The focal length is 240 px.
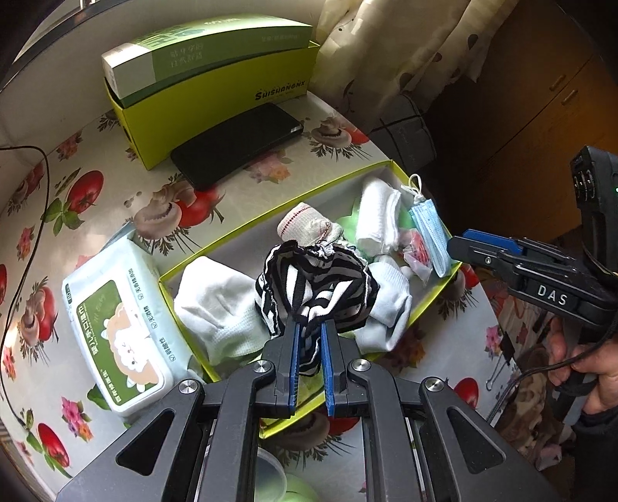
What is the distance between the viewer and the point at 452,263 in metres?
0.24

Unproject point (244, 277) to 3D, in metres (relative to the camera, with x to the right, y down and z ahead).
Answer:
(-0.049, 0.014, 0.179)

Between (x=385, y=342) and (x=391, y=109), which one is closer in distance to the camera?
(x=385, y=342)

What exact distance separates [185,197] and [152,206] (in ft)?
0.13

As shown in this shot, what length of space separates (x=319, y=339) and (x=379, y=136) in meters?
0.57

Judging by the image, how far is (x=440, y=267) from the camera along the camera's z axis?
22.6 cm

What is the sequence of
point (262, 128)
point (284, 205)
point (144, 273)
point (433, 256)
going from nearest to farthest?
point (144, 273)
point (284, 205)
point (433, 256)
point (262, 128)

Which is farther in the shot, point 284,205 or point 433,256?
point 433,256

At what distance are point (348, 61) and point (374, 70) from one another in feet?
0.22

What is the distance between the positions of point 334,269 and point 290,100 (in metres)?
0.32

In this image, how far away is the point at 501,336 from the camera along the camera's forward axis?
0.26m

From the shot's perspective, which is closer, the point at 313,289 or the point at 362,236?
the point at 313,289

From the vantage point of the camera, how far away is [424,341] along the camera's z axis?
233 millimetres

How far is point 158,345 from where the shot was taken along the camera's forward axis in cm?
12.4

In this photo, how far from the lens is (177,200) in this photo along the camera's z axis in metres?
0.22

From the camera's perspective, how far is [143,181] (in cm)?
21.9

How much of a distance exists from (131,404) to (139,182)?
23.4cm

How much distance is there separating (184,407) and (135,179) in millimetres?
273

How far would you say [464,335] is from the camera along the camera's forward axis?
0.811 feet

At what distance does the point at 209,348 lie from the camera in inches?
6.06

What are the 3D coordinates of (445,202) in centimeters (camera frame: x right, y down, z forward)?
(58.2, -24.0, 86.0)

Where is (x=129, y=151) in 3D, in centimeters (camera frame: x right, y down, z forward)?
(-23.7, -14.4, 22.7)

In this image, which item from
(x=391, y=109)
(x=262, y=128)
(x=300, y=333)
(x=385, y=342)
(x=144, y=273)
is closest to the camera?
(x=300, y=333)
